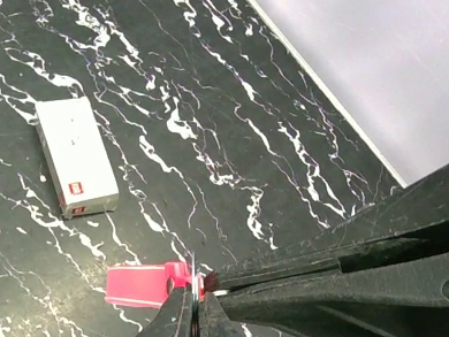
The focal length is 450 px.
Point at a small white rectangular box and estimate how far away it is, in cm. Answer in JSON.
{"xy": [78, 163], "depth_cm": 43.8}
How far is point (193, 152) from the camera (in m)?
0.535
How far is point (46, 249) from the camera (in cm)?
43.6
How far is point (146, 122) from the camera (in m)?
0.522
